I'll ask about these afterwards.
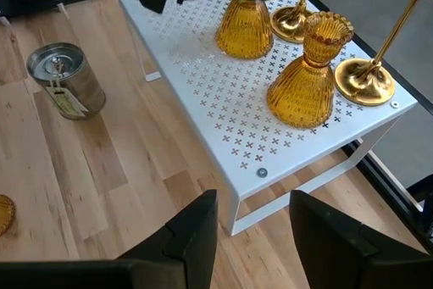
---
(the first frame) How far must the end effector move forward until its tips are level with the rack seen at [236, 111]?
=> 18 centimetres
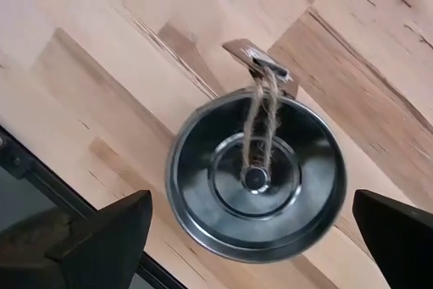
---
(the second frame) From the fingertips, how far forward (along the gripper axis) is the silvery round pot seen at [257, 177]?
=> 1 centimetre
